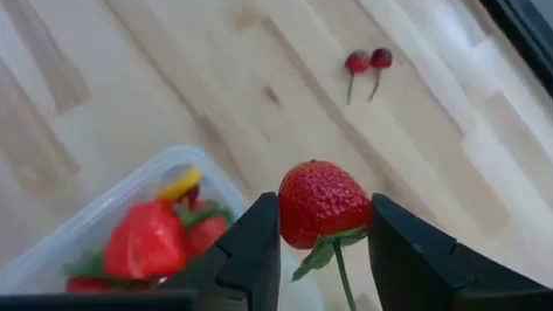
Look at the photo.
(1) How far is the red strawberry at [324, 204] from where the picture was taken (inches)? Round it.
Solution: 4 in
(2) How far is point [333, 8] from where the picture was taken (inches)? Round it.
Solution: 15 in
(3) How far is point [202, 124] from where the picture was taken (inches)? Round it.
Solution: 14 in
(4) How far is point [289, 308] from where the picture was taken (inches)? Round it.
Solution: 13 in
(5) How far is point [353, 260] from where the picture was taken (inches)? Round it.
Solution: 14 in
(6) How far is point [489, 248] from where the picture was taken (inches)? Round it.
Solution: 15 in
